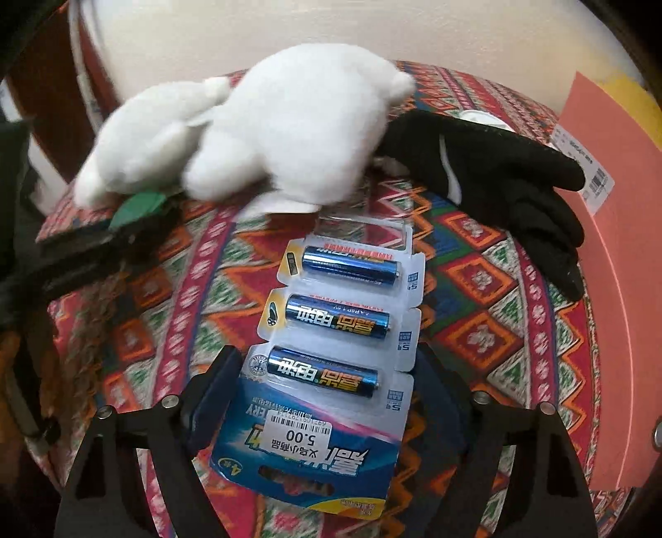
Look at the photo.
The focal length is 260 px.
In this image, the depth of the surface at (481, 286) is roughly 12.9 cm.
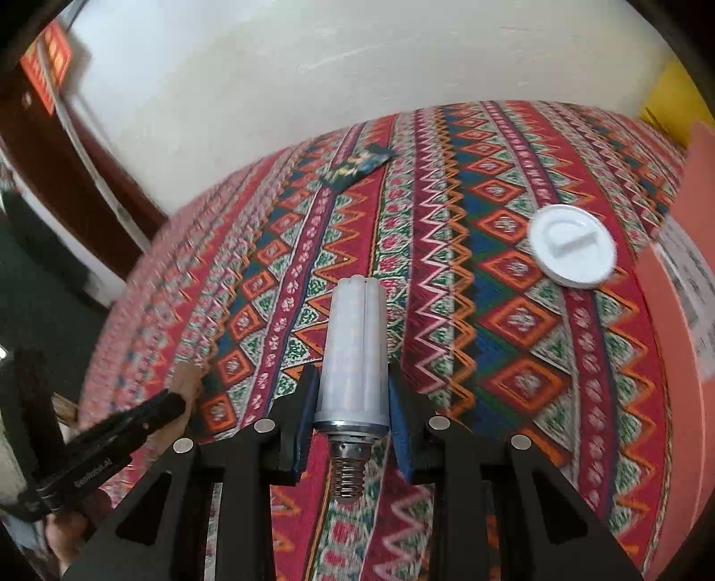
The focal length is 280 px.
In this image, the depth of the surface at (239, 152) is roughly 52.6 cm.
